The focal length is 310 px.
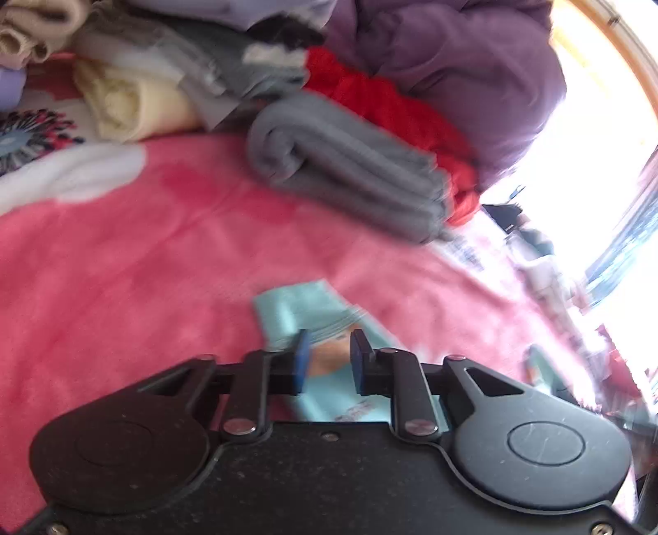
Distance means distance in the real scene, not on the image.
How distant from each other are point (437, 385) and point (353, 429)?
4.0cm

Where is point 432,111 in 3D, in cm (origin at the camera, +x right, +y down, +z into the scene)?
(17.0, -25.6, 44.4)

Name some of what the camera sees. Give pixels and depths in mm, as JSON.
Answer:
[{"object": "pink blanket", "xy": [123, 255], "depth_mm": 127}]

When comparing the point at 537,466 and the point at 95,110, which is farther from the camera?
the point at 95,110

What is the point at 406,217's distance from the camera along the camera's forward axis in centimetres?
30.6

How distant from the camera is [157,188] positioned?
0.556 ft

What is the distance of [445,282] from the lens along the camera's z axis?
0.32 metres

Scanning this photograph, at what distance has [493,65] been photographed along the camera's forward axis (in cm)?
34.6

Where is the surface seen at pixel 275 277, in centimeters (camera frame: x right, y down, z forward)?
(-3.3, 0.7, 18.4)

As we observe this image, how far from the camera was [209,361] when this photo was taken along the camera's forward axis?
87 millimetres

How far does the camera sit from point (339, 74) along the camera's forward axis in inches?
14.79

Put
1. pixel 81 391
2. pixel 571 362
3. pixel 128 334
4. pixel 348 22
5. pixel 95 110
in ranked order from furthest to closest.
pixel 571 362
pixel 348 22
pixel 95 110
pixel 128 334
pixel 81 391

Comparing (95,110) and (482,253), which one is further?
(482,253)

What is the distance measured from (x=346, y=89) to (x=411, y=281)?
0.29m

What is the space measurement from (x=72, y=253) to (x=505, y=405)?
0.578 feet

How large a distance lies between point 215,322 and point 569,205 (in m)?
3.47

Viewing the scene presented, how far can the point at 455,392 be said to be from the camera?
0.08 meters

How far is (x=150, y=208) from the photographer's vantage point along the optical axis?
156mm
